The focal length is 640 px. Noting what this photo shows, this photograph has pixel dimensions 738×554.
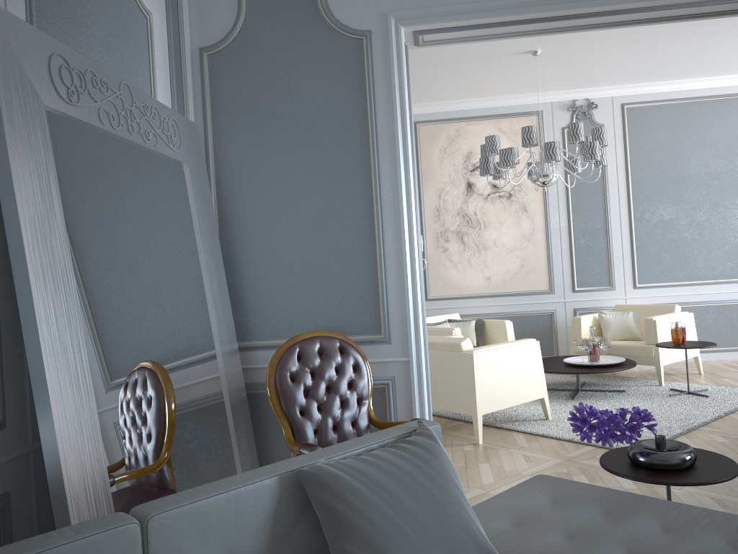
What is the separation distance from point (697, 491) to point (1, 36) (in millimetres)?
3125

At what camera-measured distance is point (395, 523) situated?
1.27 meters

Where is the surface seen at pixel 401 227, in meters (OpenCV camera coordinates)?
(0.15, -0.17, 2.92)

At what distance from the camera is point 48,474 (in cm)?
151

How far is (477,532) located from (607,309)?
5.37 m

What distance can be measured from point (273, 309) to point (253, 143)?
0.78m

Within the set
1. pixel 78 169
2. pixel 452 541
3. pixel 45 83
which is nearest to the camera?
pixel 452 541

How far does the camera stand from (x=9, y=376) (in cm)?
162

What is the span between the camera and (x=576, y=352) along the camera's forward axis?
573 centimetres

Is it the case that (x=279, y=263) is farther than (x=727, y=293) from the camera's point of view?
No

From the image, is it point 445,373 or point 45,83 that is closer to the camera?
point 45,83

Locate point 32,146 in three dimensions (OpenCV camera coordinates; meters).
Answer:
(-0.86, -0.31, 1.63)

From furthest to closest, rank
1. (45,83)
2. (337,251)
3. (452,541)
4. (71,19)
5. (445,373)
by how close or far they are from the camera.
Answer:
(445,373) → (337,251) → (71,19) → (45,83) → (452,541)

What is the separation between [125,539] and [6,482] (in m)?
0.72

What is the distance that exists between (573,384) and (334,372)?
11.0ft

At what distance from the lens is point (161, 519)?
43.9 inches

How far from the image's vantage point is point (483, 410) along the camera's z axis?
12.7ft

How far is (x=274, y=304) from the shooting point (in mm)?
2987

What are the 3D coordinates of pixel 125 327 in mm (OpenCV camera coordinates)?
(-747, 190, 1963)

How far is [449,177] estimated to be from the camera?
6.52m

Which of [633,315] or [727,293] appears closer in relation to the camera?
[633,315]

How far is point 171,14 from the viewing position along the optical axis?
2.78 metres

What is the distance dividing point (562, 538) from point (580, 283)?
5.03 m
